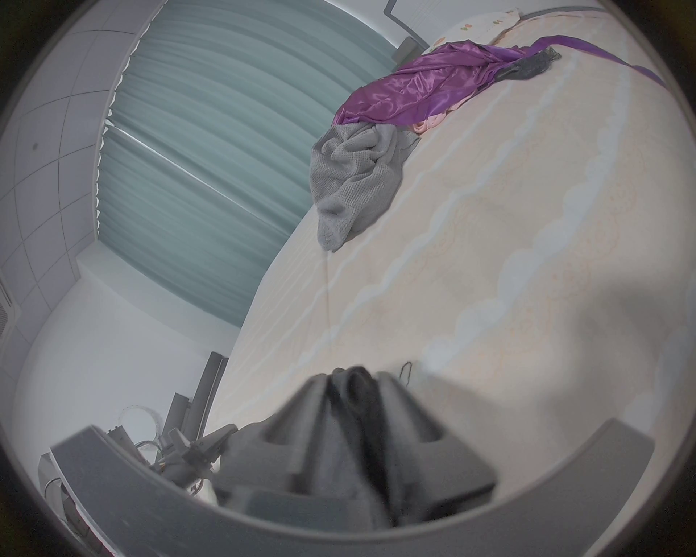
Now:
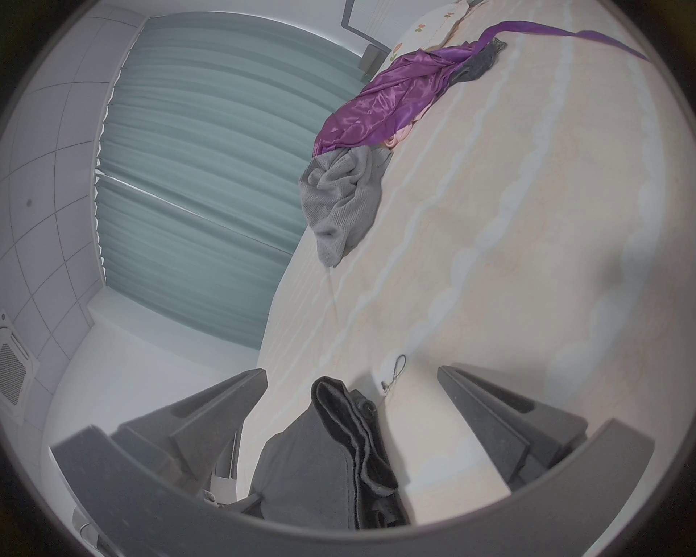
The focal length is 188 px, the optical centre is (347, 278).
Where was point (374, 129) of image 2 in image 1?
[404, 110]
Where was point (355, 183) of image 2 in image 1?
[374, 160]
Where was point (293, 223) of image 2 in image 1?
[296, 204]
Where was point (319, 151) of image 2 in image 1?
[339, 121]
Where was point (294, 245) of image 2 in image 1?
[293, 226]
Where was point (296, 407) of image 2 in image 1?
[266, 402]
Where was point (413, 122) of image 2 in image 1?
[448, 111]
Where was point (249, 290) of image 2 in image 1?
[241, 265]
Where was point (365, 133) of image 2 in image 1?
[393, 111]
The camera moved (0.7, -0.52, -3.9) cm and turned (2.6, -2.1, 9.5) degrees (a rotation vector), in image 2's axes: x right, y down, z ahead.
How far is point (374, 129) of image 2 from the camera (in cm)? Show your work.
Match in image 1: (404, 110)
Lens distortion: too large to triangulate
Estimated depth ≈ 28.0 cm
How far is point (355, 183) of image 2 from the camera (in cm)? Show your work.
Match in image 1: (374, 160)
Lens distortion: too large to triangulate
Estimated depth ≈ 26.6 cm
